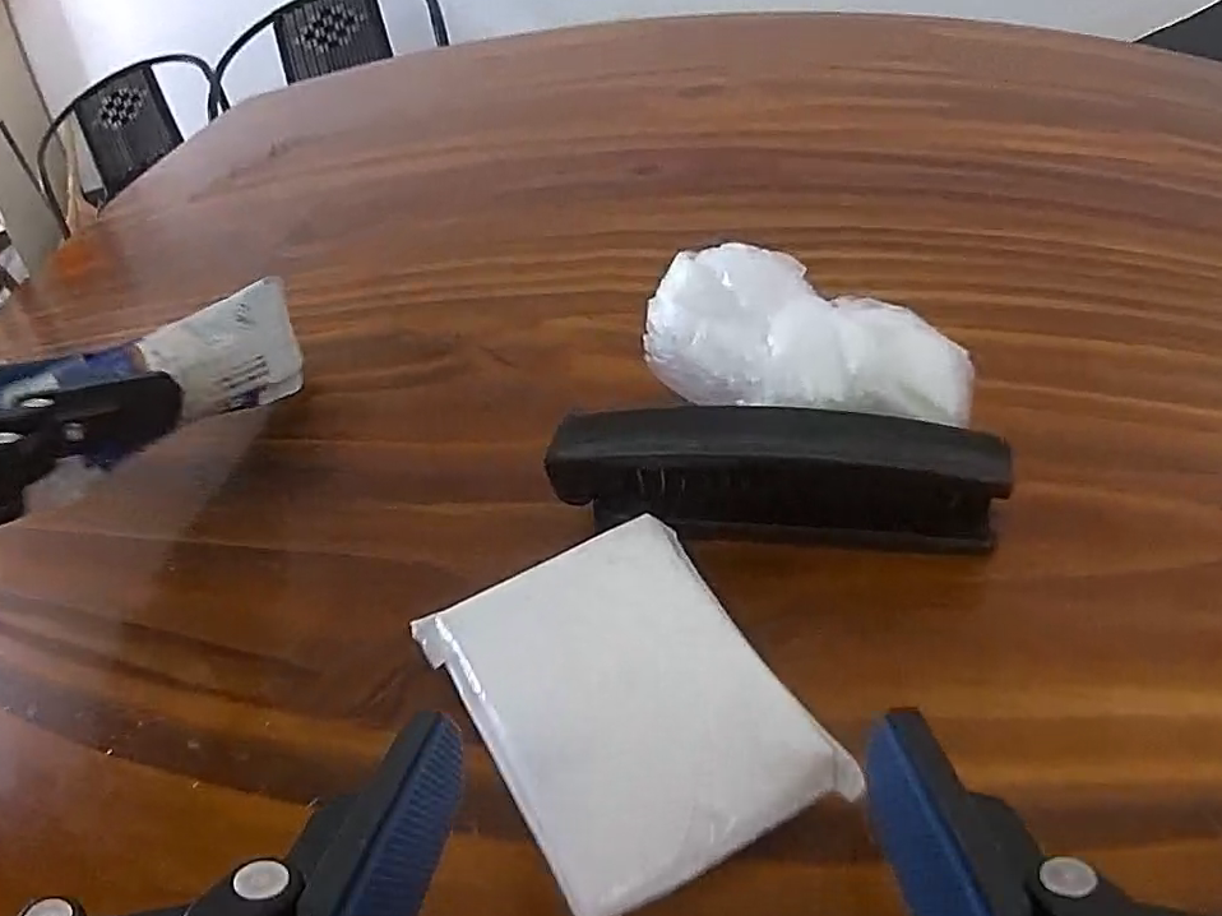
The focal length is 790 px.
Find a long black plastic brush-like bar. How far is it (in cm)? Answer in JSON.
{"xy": [781, 481], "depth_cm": 16.3}
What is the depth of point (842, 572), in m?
0.169
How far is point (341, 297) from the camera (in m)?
0.284
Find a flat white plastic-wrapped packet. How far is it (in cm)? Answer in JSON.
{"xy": [637, 723], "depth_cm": 13.2}
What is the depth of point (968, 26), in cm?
47.1
